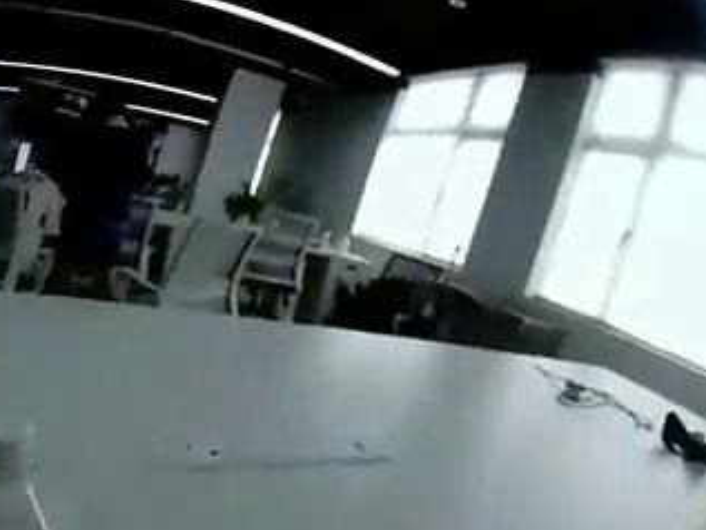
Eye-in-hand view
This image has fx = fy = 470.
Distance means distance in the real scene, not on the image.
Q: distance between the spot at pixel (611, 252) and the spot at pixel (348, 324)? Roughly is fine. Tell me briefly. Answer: ~1.7 m
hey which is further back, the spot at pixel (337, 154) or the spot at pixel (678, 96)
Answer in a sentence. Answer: The spot at pixel (337, 154) is further.
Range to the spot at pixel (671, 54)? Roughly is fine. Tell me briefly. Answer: Around 2.3 m.
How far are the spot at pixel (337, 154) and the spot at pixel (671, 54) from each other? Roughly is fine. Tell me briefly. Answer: Around 3.8 m, point to point.
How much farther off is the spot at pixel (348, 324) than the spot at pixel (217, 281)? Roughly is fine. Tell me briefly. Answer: 0.7 m behind.
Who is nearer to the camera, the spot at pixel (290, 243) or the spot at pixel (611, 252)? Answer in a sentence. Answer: That's the spot at pixel (611, 252).
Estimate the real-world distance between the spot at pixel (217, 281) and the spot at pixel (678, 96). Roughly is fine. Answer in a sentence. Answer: My estimate is 2.9 m.
